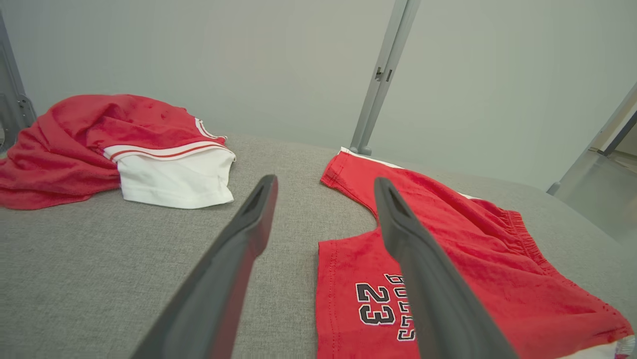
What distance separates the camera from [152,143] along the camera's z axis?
11.39 inches

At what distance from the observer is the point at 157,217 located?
237mm

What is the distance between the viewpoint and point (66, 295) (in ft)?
0.548

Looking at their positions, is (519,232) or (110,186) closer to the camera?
(110,186)

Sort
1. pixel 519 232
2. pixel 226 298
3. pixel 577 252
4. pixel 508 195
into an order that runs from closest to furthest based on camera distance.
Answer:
1. pixel 226 298
2. pixel 519 232
3. pixel 577 252
4. pixel 508 195

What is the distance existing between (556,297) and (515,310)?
0.046 metres

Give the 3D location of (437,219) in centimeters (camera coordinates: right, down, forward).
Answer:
(15.9, 6.1, 32.1)

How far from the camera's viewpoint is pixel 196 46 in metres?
0.602

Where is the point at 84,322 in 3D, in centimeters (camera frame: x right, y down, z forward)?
(-16.1, 10.3, 15.8)

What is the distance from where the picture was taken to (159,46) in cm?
59.3

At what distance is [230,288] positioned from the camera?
0.064m

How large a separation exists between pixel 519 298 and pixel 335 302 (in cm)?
19.0

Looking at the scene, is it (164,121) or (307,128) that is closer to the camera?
(164,121)

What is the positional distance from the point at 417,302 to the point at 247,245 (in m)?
0.051

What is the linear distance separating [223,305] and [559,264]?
0.454m

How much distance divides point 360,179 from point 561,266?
30.0 centimetres

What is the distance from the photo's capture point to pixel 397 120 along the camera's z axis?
78.5 cm

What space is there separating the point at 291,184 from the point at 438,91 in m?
0.640

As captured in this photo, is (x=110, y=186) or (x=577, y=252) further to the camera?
(x=577, y=252)

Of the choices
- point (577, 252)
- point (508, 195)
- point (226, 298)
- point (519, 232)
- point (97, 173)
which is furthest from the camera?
point (508, 195)

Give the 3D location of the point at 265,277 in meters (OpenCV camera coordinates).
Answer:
(-0.045, 0.092, 0.212)

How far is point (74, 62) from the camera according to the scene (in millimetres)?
587

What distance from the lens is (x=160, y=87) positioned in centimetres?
64.5
